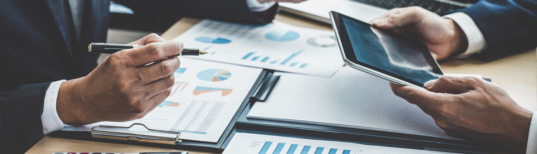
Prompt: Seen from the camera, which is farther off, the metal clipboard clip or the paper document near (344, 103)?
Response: The paper document.

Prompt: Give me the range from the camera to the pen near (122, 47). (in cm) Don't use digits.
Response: Forty-five centimetres.

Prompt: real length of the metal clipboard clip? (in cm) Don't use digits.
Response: Ten centimetres.

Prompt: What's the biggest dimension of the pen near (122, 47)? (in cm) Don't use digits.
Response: Fourteen centimetres.

